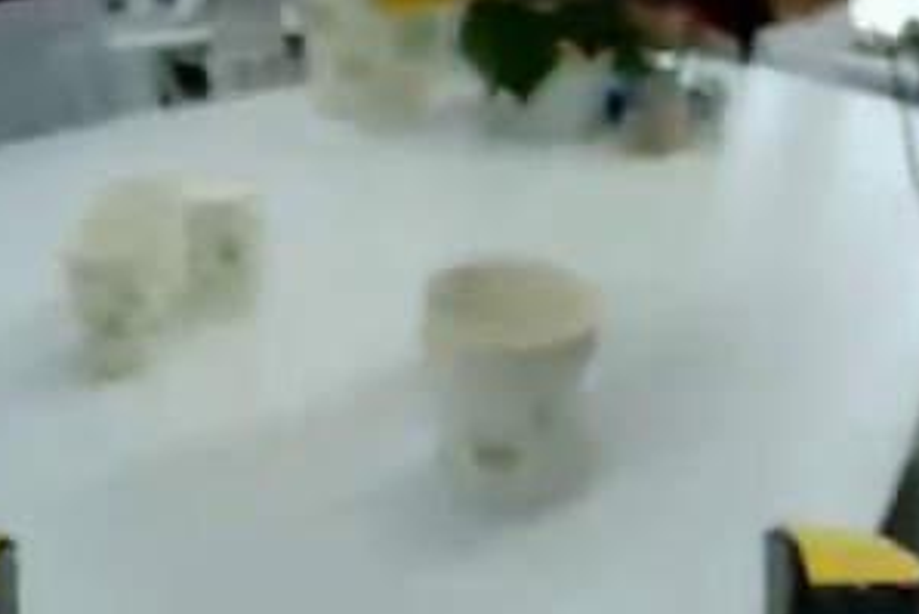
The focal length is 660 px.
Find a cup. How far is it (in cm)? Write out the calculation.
Pixel: (528, 421)
Edges: (433, 382), (578, 382)
Size in the image = 578 - 433 = 145 px
Real size ~ 5.7 cm
Depth = focal length * real size / size in the image = 660 * 5.7 / 145 = 25.9 cm
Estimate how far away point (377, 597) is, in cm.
23.4
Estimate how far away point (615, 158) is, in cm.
77.0
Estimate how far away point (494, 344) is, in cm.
23.0
